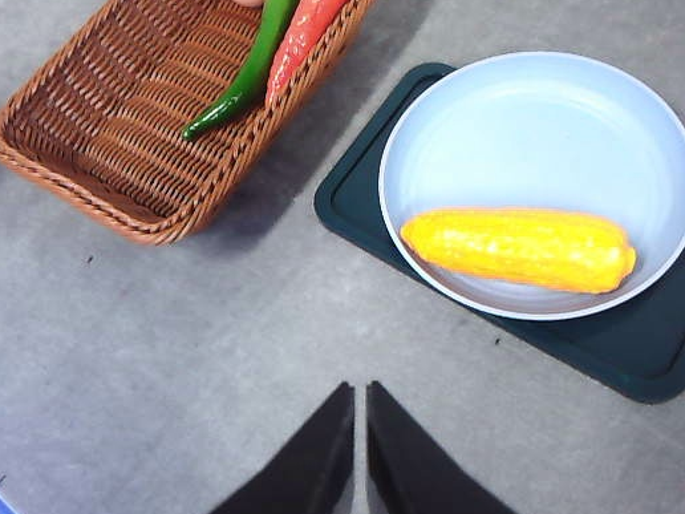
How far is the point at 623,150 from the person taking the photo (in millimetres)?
398

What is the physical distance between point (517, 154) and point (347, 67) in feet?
0.531

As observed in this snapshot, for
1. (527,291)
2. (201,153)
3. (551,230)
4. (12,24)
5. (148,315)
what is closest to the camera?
(551,230)

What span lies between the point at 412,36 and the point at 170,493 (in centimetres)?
38.4

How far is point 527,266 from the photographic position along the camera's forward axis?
346mm

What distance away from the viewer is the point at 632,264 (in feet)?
1.117

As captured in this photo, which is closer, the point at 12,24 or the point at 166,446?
the point at 166,446

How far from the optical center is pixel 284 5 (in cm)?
47.1

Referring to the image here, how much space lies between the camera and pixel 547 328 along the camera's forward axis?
1.199 ft

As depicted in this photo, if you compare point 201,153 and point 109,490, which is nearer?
point 109,490

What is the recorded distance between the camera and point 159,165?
46.8 centimetres

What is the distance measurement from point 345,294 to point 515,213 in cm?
12.4

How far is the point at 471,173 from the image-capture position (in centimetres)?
42.0

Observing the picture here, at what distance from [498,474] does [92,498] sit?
24.7 centimetres

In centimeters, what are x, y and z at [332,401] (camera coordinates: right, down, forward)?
(-0.2, 2.6, 10.9)

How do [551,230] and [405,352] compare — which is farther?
[405,352]

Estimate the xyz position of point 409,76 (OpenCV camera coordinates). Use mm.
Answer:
(53, -142, 468)

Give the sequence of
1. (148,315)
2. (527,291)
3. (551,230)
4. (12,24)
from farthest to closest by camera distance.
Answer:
(12,24) > (148,315) > (527,291) > (551,230)

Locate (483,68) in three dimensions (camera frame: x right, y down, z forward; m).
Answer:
(0.101, -0.135, 0.426)

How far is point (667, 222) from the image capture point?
363mm

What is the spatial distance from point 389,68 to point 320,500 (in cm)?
44.7

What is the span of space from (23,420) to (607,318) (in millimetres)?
385

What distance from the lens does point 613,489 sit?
1.068 ft
